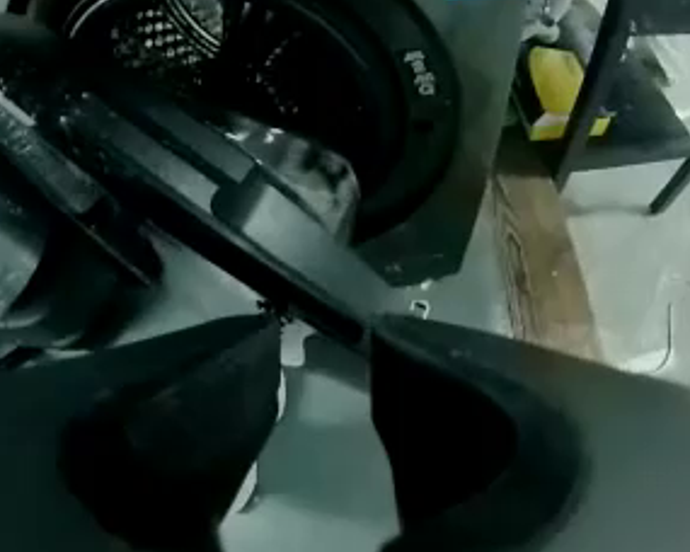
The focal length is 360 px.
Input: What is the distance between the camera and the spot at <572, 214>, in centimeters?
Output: The camera is 101.0cm from the spot at <572, 214>.
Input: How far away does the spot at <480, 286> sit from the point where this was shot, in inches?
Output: It's roughly 28.5in from the lens.
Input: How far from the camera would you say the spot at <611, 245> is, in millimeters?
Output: The camera is 966mm from the spot at <611, 245>.
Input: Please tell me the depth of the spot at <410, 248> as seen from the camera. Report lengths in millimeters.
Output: Approximately 571mm.
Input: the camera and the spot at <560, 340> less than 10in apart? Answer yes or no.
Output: no
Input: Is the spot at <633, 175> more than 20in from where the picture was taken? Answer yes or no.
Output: yes
